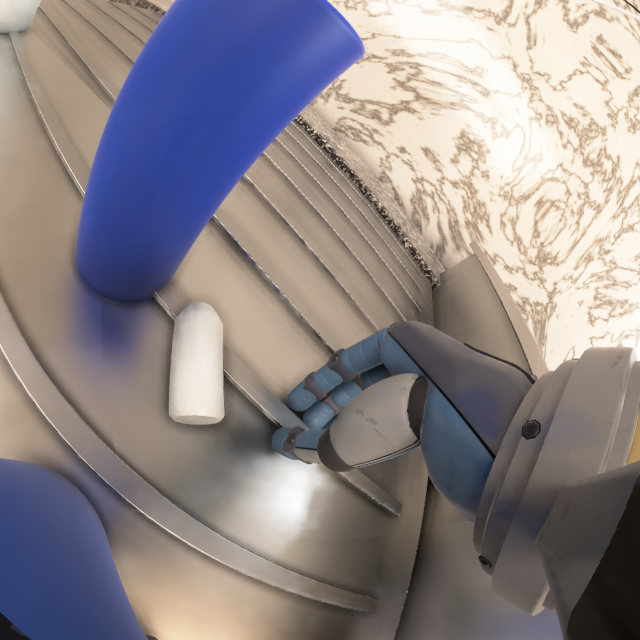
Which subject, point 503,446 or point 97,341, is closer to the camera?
point 503,446

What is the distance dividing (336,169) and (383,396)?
51.5 cm

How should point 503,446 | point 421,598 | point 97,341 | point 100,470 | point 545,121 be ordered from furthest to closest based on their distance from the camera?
point 545,121, point 421,598, point 97,341, point 100,470, point 503,446

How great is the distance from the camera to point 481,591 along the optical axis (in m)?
0.107

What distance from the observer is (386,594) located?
12.5 centimetres

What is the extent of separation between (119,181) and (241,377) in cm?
10.6

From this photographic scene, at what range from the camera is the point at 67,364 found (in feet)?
0.262

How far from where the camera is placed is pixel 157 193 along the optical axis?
7.0 centimetres

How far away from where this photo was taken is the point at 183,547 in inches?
3.06

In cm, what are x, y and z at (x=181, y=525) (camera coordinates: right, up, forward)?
(-5.4, -8.1, 7.9)

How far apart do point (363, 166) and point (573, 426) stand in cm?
75.4

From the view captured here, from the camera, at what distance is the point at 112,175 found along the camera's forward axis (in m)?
0.062

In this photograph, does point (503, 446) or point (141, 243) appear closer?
point (503, 446)

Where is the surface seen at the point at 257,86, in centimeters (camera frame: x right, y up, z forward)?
(-1.6, 5.8, 5.1)

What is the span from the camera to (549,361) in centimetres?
78.4

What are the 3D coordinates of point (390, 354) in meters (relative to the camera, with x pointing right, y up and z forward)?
(0.027, -0.013, 0.102)

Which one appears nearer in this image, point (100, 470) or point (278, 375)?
point (100, 470)

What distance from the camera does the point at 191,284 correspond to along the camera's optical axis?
14.7cm

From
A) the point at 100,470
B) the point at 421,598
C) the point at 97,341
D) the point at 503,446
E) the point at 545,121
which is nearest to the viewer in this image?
the point at 503,446

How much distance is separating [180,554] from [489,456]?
0.386ft

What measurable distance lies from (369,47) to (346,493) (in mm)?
934

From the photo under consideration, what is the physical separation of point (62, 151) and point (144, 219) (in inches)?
4.92

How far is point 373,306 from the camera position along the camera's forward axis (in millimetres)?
306
